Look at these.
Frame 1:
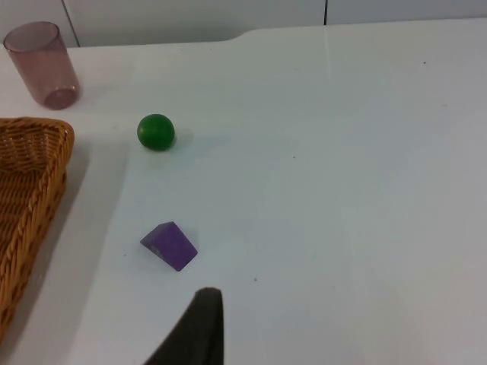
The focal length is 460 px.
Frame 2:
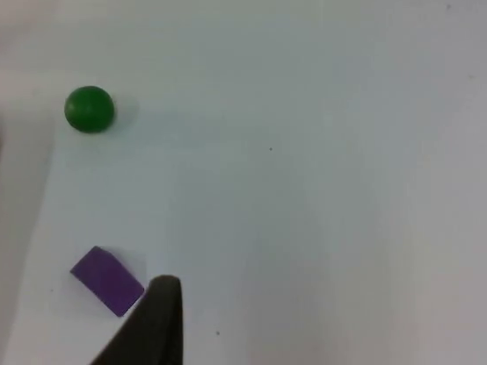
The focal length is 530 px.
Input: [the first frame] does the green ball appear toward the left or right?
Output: left
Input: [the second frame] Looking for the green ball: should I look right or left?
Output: left
